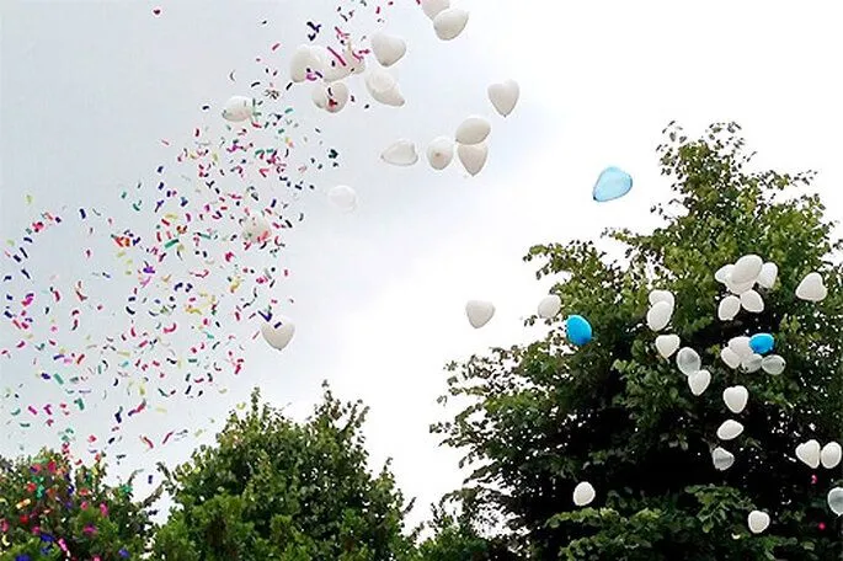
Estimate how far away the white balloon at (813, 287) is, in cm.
605.3
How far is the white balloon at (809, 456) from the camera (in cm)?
596.9
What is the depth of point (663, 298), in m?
6.04
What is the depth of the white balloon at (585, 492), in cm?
641.8
